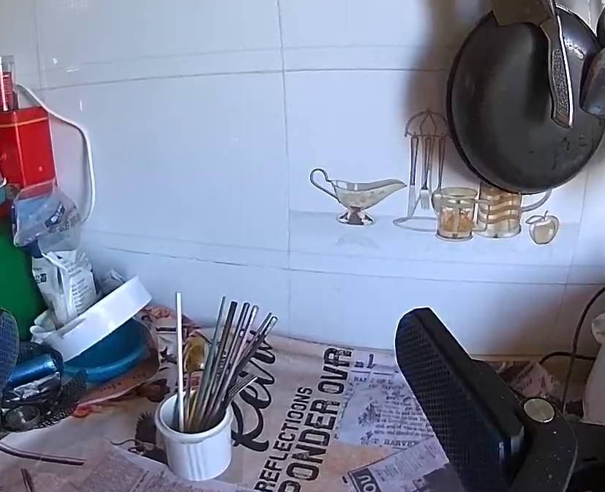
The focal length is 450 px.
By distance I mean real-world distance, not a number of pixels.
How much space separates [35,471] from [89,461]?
77 mm

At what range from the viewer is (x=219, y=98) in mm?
605

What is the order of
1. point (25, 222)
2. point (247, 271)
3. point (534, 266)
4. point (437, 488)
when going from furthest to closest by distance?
1. point (247, 271)
2. point (534, 266)
3. point (25, 222)
4. point (437, 488)

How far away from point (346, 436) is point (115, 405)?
34.1 centimetres

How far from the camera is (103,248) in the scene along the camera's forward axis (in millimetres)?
749

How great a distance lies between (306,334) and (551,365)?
0.410 metres

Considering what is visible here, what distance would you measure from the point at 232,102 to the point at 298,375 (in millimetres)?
433

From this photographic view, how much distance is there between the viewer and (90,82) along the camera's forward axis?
631 mm

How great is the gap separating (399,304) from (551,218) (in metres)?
0.260

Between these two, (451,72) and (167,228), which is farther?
(167,228)

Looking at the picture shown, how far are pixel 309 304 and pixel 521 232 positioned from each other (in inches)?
13.29

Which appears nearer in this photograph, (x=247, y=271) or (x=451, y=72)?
(x=451, y=72)

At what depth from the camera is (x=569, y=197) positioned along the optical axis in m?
0.558

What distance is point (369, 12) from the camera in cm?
52.0

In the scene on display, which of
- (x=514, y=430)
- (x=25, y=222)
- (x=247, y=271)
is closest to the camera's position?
(x=514, y=430)

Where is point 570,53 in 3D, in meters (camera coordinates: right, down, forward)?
(0.315, -0.195, 0.410)

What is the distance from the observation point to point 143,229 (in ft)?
2.347

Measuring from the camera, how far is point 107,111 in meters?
0.646

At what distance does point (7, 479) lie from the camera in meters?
0.445

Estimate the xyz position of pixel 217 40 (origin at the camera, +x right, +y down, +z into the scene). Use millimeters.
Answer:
(-110, -282, 571)

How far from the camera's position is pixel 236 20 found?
1.820ft

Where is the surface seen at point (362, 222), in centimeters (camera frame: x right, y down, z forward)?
(8.5, -3.2, 63.6)

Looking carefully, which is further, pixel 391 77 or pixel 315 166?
pixel 315 166
